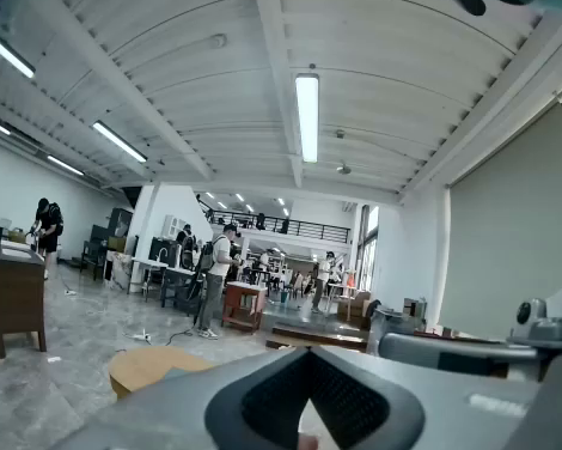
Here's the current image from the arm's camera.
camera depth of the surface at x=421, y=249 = 6.3 ft.
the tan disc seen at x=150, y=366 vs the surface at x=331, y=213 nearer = The tan disc seen at x=150, y=366.
